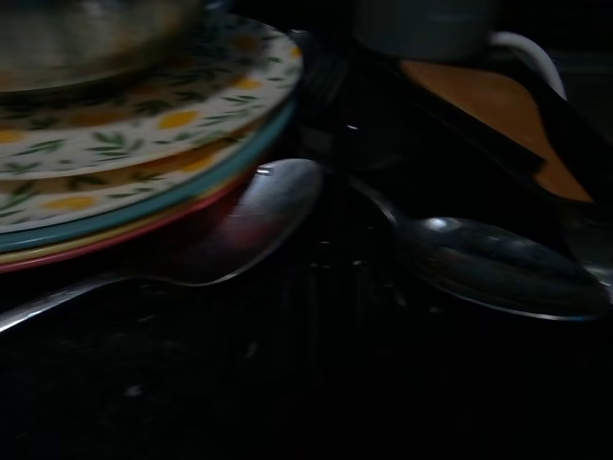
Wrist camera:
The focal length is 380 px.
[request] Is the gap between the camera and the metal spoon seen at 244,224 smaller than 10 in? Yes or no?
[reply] Yes
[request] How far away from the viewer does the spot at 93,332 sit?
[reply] 4.7 in from the camera.
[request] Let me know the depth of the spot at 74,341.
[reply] 4.6 in.
